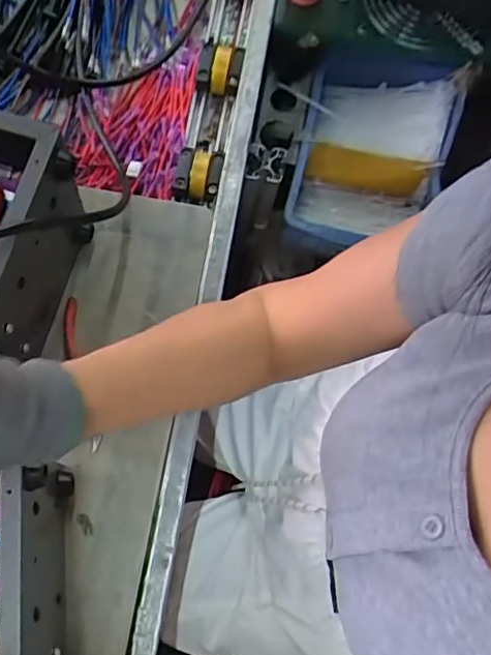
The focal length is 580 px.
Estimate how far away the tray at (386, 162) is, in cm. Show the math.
Edge pixels: (386, 55), (342, 248)
True span ~ 22.9 cm
Span in the image = sqrt((386 - 342)**2 + (248 - 55)**2) = 198 px
Distance from the camera = focal length * true span / span in the image = 580 * 22.9 / 198 = 67.1 cm
